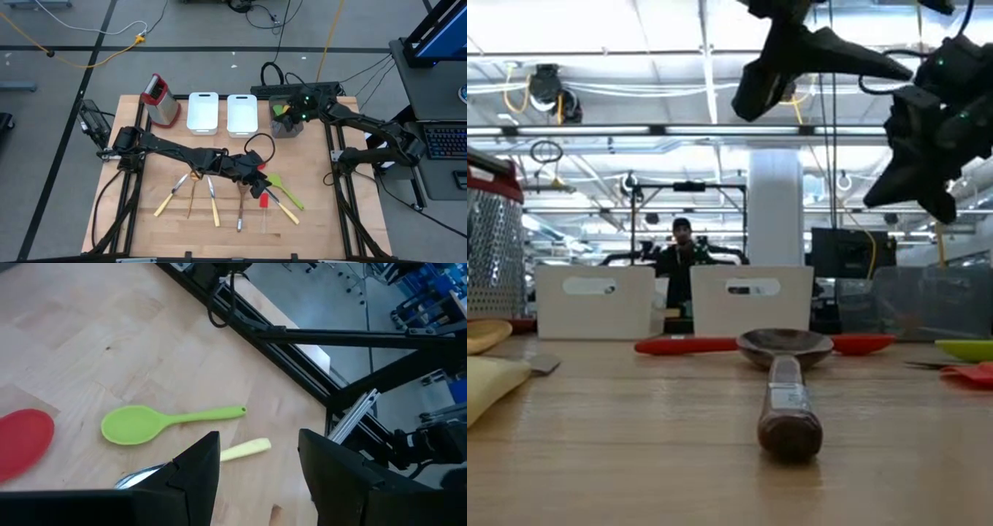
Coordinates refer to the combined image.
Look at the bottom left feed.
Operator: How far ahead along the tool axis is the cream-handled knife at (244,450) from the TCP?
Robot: approximately 186 mm
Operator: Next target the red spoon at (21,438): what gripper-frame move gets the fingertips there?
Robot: 190 mm left / 45 mm down / 75 mm forward
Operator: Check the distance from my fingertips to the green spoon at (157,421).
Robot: approximately 189 mm
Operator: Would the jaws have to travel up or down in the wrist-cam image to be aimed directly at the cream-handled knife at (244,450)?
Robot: down
